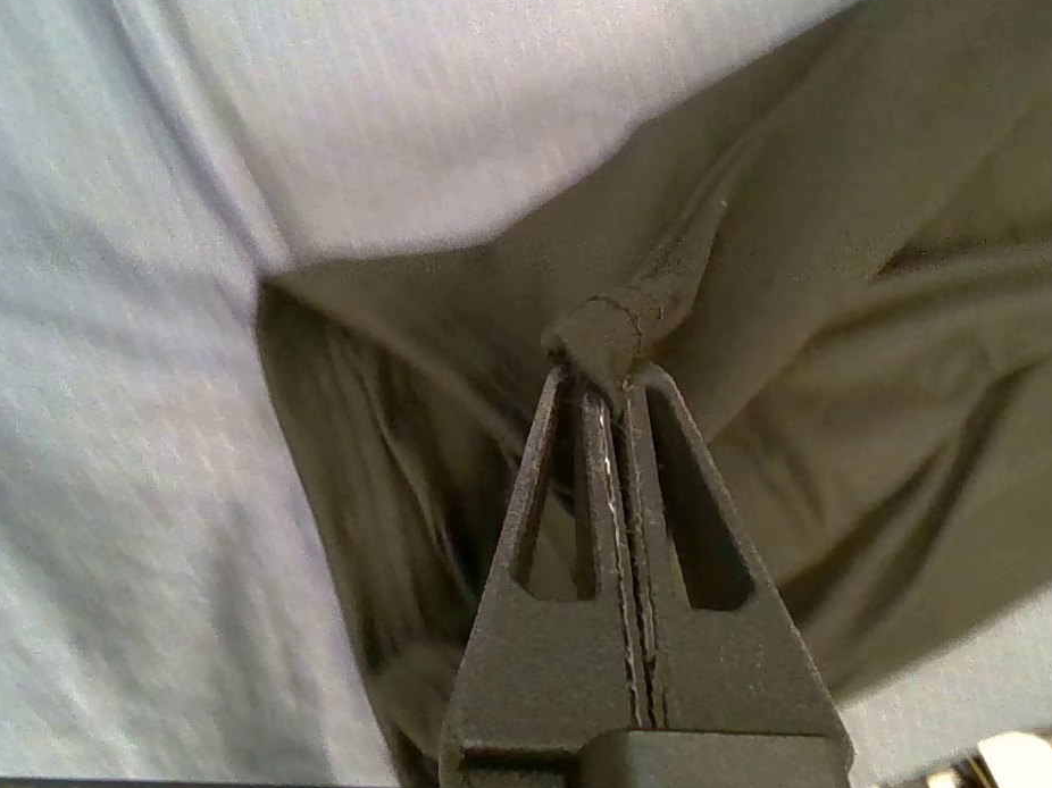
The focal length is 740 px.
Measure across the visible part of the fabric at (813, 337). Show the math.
Physical size ≈ 19.6 cm
Edges: (699, 96), (956, 637)
Apparent size = √((956 - 699)² + (637 - 96)²) = 599 px
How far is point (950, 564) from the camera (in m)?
0.239
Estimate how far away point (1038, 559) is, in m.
0.255
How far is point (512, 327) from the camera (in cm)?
19.7
